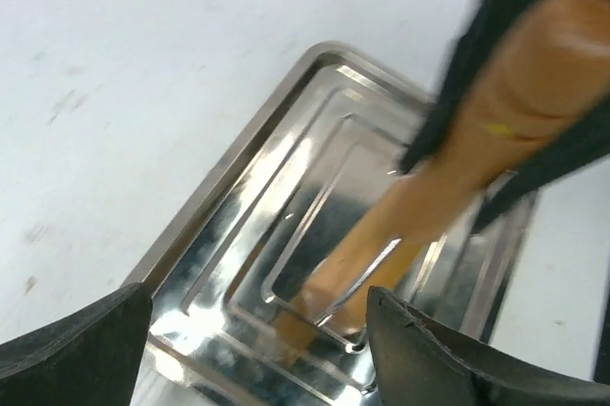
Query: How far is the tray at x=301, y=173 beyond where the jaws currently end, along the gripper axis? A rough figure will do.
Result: 21 cm
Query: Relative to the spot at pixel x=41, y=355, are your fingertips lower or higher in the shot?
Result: higher
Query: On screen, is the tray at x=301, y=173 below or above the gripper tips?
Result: above
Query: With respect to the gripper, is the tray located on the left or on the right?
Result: right
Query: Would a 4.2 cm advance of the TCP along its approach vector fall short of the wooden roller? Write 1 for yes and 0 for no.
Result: 0
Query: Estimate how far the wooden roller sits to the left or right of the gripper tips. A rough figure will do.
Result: 8 cm right
